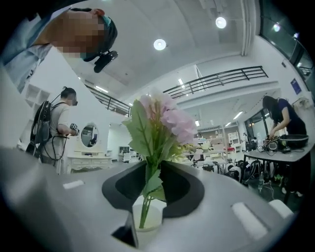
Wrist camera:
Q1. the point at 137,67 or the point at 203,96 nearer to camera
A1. the point at 203,96

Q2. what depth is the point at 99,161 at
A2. approximately 1.31 m

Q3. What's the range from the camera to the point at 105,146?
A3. approximately 1.77 m

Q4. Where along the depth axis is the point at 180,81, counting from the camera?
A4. approximately 4.81 m

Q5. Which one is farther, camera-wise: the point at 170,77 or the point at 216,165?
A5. the point at 170,77

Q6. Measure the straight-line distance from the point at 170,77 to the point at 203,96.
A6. approximately 3.41 m

